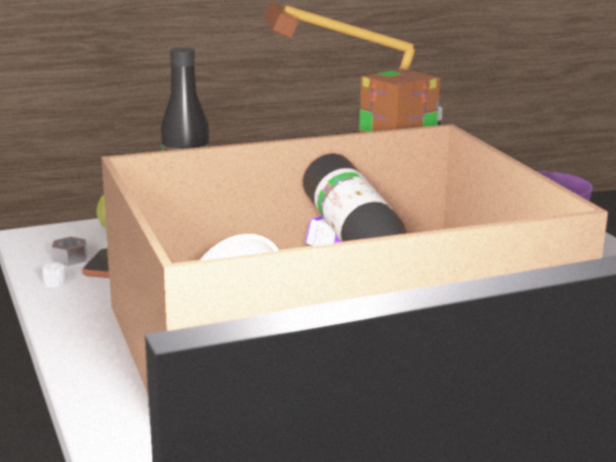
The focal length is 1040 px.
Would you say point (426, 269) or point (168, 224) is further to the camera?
point (168, 224)

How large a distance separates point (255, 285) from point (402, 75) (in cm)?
52.4

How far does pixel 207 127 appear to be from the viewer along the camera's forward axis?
4.245 feet

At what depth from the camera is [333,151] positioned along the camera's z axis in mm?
1147

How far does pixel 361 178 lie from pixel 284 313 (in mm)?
599

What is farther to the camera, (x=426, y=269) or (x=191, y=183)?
(x=191, y=183)

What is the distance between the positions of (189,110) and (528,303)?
0.822 metres

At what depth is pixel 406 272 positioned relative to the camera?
2.893ft

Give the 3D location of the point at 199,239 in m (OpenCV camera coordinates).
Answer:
(-0.118, 0.010, 1.129)

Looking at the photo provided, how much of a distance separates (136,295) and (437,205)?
1.363 feet

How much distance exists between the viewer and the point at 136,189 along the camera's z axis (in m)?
1.085

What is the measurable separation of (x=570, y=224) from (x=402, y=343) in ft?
1.551

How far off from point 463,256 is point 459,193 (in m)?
0.295

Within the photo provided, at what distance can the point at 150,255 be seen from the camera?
85.8cm

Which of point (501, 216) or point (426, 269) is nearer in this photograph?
point (426, 269)

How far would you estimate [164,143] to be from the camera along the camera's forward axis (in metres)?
1.291

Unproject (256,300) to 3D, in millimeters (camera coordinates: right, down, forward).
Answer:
(-41, 56, 842)

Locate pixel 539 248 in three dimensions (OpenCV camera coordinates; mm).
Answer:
(204, 16, 920)

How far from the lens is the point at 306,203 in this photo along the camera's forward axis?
3.799 feet

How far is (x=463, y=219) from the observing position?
3.870 ft

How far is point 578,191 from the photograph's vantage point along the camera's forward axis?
3.920 feet
